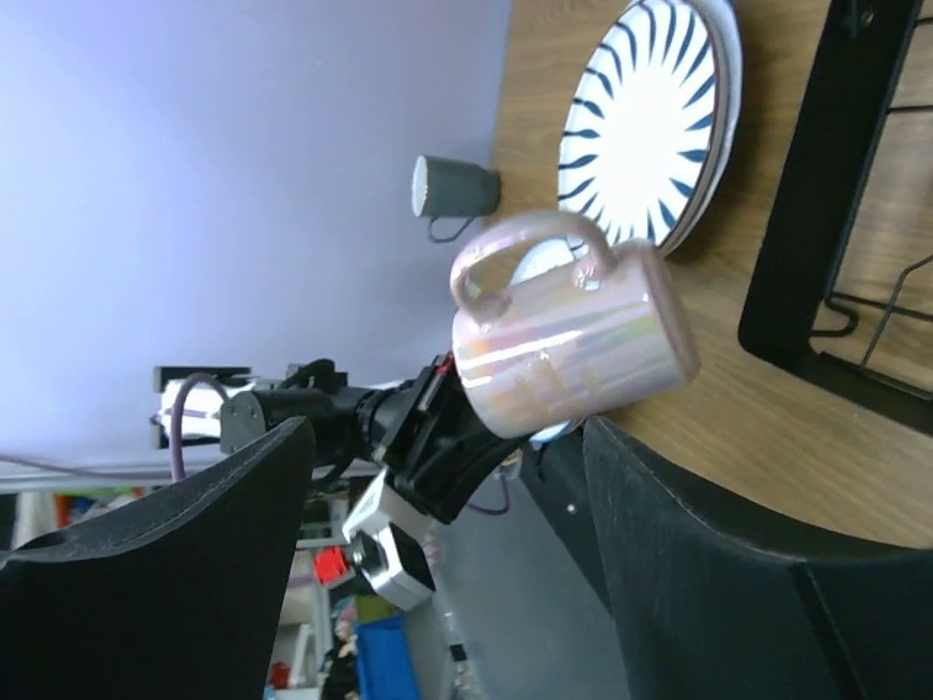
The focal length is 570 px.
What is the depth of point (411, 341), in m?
0.989
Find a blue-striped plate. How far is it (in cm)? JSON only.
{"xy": [636, 145], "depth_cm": 43.8}
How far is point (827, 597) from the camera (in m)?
0.049
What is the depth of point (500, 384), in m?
0.305
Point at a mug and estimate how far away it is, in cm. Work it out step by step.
Position in the image: (578, 341)
Edge pixels: (453, 350), (668, 276)
Size in pixels = √((668 - 453)² + (350 - 276)²) = 227 px
Real size ≈ 11.6 cm
Distance = focal length · real size / size in pixels = 570 · 11.6 / 227 = 29.1 cm
